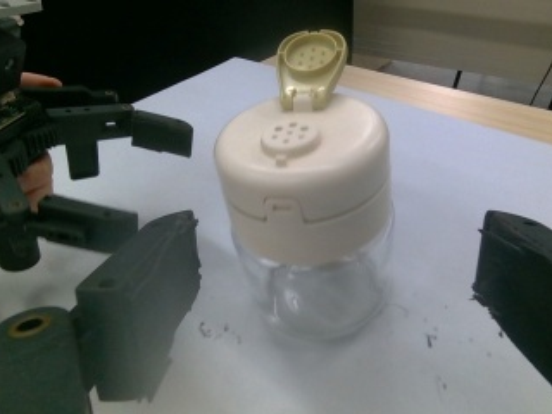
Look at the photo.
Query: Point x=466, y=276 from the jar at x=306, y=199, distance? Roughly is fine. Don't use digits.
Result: fourteen centimetres
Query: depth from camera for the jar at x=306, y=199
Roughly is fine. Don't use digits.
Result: fifteen centimetres
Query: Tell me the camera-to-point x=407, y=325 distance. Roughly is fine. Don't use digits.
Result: twenty-one centimetres
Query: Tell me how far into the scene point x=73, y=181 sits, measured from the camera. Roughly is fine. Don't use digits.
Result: thirty-nine centimetres
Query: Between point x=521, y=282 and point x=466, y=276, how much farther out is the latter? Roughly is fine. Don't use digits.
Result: fifteen centimetres
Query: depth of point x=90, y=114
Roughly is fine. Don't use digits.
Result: twenty-three centimetres
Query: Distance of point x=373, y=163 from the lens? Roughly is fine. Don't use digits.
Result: fifteen centimetres
